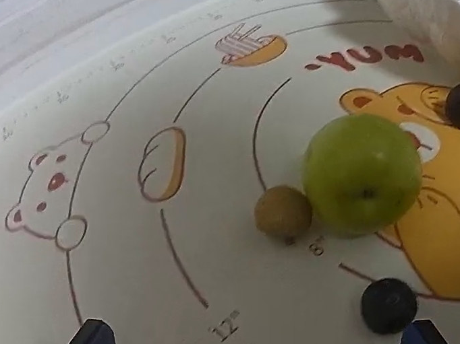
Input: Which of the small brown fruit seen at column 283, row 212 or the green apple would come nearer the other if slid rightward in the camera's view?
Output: the small brown fruit
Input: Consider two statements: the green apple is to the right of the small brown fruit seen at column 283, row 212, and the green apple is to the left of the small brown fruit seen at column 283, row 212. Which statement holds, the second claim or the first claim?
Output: the first claim
